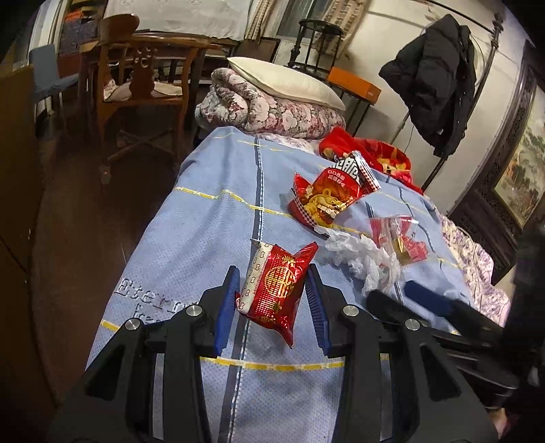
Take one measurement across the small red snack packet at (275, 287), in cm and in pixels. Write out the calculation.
True size: about 3.2 cm
Opposite edges: (245, 279), (301, 294)
Size in the image = sqrt((301 - 245)^2 + (294 - 279)^2) = 58 px
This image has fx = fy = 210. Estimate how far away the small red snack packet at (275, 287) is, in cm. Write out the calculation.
Distance from the camera = focal length * true size / size in the image = 210 * 3.2 / 58 = 11.6 cm
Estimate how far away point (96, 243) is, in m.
0.598
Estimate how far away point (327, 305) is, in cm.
8.1
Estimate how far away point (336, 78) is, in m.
1.192
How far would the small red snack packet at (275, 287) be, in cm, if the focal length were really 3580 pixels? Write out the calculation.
Distance from the camera = focal length * true size / size in the image = 3580 * 3.2 / 58 = 197.5 cm
